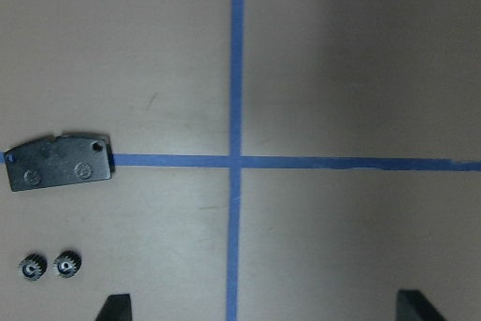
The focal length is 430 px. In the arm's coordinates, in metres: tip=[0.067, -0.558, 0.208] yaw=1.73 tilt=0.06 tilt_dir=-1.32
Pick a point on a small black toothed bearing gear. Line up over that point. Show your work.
Small black toothed bearing gear: pixel (33, 266)
Going straight down, the gripper lands at: (258, 184)
Error right in the image: about -0.199 m
Error up in the image: about -0.070 m
Image right, in the arm's axes = (cos(yaw), sin(yaw)) = (cos(1.73), sin(1.73)) = (-0.159, 0.987)
Image up, in the arm's axes = (-sin(yaw), cos(yaw)) = (-0.987, -0.159)
Move = error right * image right + error up * image up = -0.199 * (-0.159, 0.987) + (-0.070) * (-0.987, -0.159) = (0.101, -0.185) m
New position = tip + move = (0.067, -0.558) + (0.101, -0.185) = (0.168, -0.743) m
Distance to move = sqrt(0.101^2 + (-0.185)^2) = 0.211 m
Lined up to begin with (within 0.02 m)? 0.211 >= 0.02, so no
